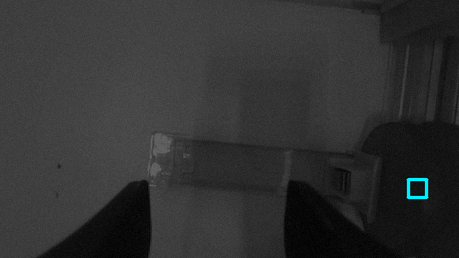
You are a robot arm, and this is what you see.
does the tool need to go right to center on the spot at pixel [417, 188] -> yes
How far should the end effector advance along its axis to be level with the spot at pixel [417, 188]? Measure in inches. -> ~2.6 inches
